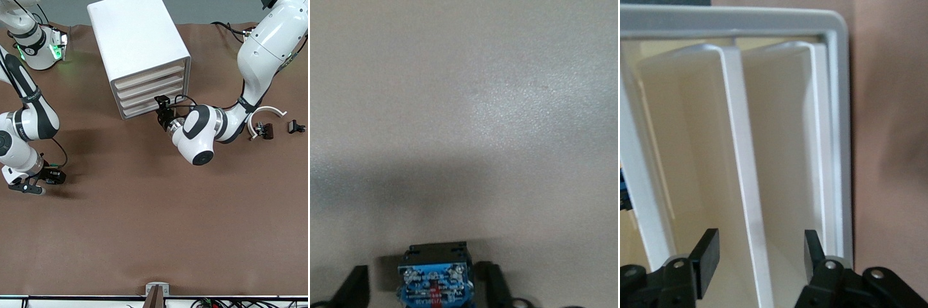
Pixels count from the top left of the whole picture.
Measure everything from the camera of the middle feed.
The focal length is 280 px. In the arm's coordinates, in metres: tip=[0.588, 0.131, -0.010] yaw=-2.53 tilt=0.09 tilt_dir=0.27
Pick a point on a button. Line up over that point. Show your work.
Button: pixel (432, 296)
Where the gripper would land: (426, 276)
Offset right in the image ≈ 0.007 m
Offset up in the image ≈ 0.005 m (as if seen from straight overhead; perspective puts the point's pixel below the landing spot)
Image right, in the arm's axes = (cos(yaw), sin(yaw)) = (cos(-2.53), sin(-2.53)) = (-0.819, -0.574)
Image up, in the arm's axes = (-sin(yaw), cos(yaw)) = (0.574, -0.819)
Move = offset right * image right + offset up * image up = 0.007 * (-0.819, -0.574) + 0.005 * (0.574, -0.819) = (-0.003, -0.008) m
Goal = tip + move = (0.588, 0.131) + (-0.003, -0.008) = (0.585, 0.123) m
Length of the move = sqrt((-0.003)^2 + (-0.008)^2) = 0.009 m
Lined up already (within 0.02 m)? 0.009 < 0.02, so yes
